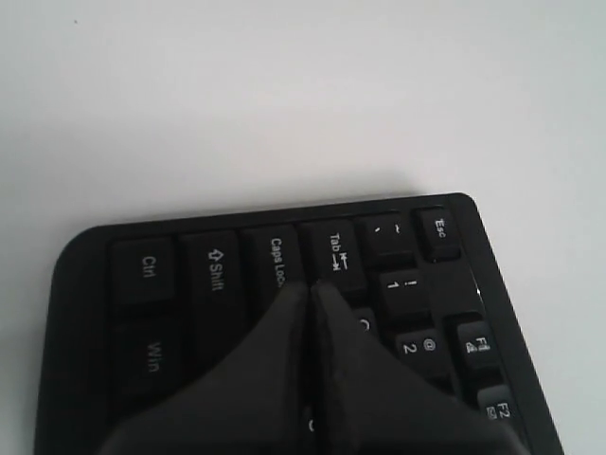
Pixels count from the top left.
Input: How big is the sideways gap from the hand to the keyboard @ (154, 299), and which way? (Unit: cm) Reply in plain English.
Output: 4.3 cm to the left, more or less.
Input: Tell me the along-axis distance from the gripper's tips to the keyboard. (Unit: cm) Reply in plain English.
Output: Estimated 1.4 cm.
